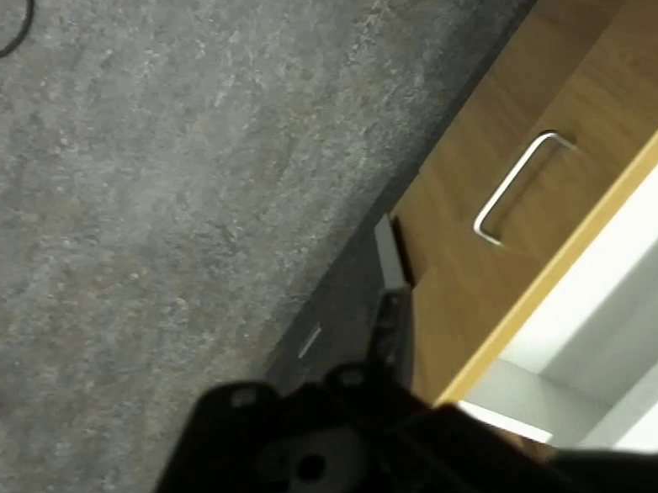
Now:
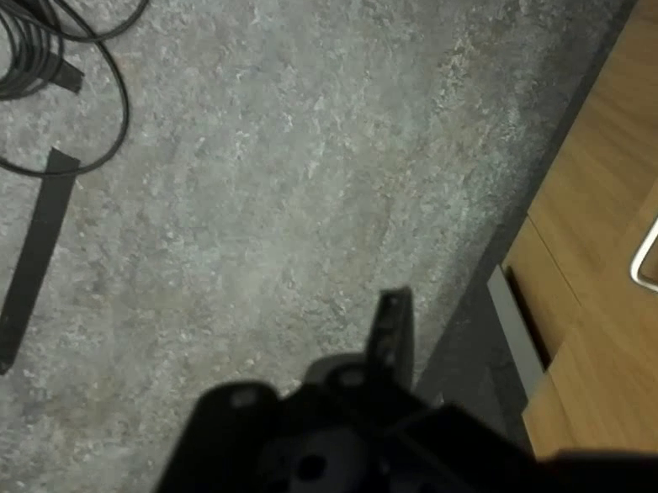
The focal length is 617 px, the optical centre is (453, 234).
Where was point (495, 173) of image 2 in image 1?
[395, 130]
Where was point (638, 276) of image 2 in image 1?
[480, 229]
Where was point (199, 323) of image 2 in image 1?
[86, 232]
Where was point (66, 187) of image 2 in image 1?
out of view
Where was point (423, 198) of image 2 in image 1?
[325, 143]
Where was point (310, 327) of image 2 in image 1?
[199, 249]
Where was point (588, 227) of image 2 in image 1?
[467, 190]
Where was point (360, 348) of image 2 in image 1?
[247, 276]
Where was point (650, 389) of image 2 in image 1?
[476, 312]
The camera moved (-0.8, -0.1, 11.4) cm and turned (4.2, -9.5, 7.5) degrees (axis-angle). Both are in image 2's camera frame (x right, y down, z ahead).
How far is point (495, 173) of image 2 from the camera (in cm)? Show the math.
In image 1: (395, 130)
Lens distortion: small
With the camera's turn undone = (395, 130) rotated by (-4.2, 9.5, -7.5) degrees = (487, 178)
Shift in x = 487 - 495 = -8 px, too small to triangulate
Depth: about 119.3 cm
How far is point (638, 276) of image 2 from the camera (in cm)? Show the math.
In image 1: (480, 229)
Lens distortion: small
With the camera's turn undone = (480, 229) rotated by (-4.2, 9.5, -7.5) degrees = (586, 264)
Shift in x = 586 - 638 = -52 px
Pixels from centre = 586 - 453 = 133 px
Depth = (focal length * move right - pixels from centre * move ahead) / shift = (617 * (-0.8) - 133 * 11.4) / (-52) = (-493.6 - 1516.2) / (-52) = -2009.8 / (-52) = 38.6 cm
